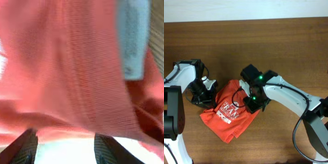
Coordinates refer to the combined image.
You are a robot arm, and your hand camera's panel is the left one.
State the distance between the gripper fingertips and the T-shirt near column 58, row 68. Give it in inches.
2
